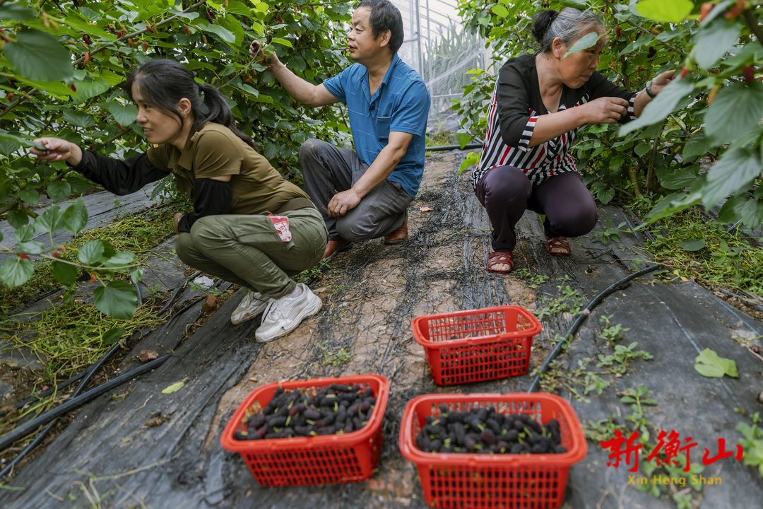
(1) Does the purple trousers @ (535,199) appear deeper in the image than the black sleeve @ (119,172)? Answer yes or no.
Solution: Yes.
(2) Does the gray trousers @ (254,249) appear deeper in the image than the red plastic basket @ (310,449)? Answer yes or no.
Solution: Yes.
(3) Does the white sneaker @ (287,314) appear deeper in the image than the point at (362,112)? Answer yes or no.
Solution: No.
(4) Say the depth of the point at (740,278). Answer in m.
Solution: About 1.563 metres.
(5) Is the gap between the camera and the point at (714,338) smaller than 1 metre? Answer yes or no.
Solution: No.
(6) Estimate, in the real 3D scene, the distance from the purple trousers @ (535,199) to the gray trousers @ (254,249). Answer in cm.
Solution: About 109.8 centimetres.
